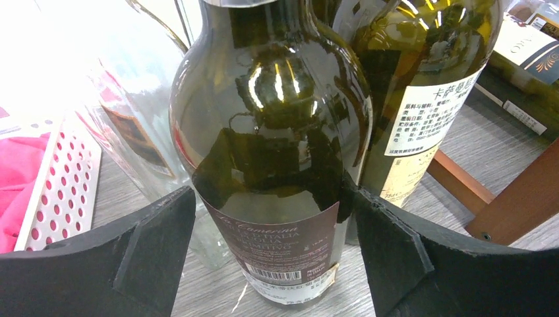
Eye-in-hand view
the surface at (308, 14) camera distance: 8.6 cm
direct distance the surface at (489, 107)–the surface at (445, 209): 16.7 cm
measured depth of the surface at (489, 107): 34.6 cm
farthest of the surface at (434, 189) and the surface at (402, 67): the surface at (434, 189)
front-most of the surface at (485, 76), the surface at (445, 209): the surface at (445, 209)
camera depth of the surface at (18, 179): 24.2 cm
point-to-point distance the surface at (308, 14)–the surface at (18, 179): 28.8 cm
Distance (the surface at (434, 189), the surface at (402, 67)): 21.0 cm
